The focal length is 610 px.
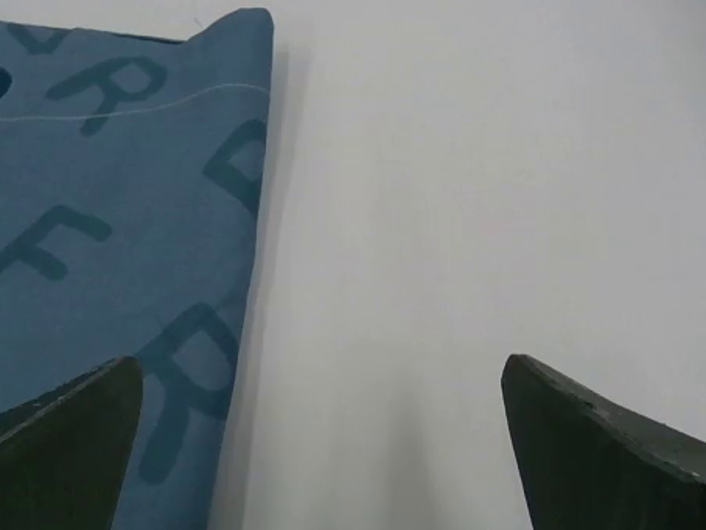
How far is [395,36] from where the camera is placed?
36.8cm

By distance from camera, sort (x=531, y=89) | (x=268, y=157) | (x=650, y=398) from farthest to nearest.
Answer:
(x=531, y=89), (x=268, y=157), (x=650, y=398)

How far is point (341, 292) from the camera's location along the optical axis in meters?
0.258

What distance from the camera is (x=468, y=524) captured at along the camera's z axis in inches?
8.06

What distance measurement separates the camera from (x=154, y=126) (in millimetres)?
300

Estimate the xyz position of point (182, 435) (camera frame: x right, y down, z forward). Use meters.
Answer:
(-0.061, 0.061, 0.214)

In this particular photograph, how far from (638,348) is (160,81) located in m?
0.263

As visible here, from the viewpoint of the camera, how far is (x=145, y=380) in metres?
0.224

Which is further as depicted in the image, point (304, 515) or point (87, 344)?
point (87, 344)

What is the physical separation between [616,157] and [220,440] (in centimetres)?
23.7

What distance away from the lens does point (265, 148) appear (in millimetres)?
281

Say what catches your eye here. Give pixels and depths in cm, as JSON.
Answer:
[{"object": "mat", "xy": [41, 223], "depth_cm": 27.0}]

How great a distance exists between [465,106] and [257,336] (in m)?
0.175

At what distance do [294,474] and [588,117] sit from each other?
24.4cm

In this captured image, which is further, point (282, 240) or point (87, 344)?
point (282, 240)

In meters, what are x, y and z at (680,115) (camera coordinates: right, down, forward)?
(0.177, -0.081, 0.335)

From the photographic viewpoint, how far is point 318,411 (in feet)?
0.742

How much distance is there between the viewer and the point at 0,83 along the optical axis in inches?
12.30
